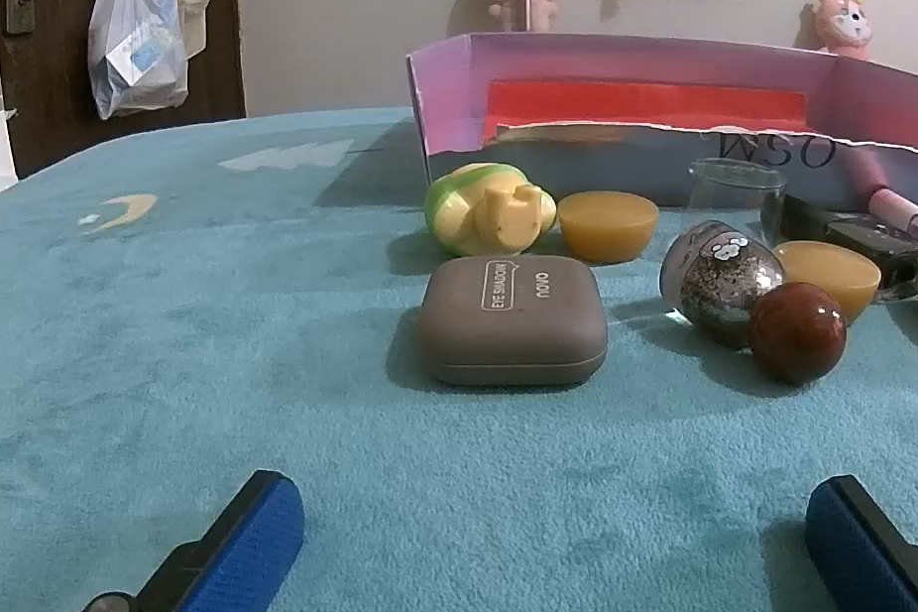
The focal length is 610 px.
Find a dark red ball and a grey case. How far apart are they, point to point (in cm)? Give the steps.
Dark red ball: pixel (795, 324), depth: about 14.5 cm
Grey case: pixel (498, 320), depth: about 14.8 cm
Difference across the image: about 7.4 cm
Depth difference = 14.8 - 14.5 = 0.3 cm
Total distance = sqrt(difference across the image^2 + depth difference^2) = sqrt(7.4^2 + 0.3^2) = 7.4 cm
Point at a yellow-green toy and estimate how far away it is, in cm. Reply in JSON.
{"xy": [482, 208], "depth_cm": 20.0}
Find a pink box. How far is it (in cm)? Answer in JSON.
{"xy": [866, 128], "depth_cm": 41.5}
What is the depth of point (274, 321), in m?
0.180
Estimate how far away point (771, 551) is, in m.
0.104
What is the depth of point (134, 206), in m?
0.293
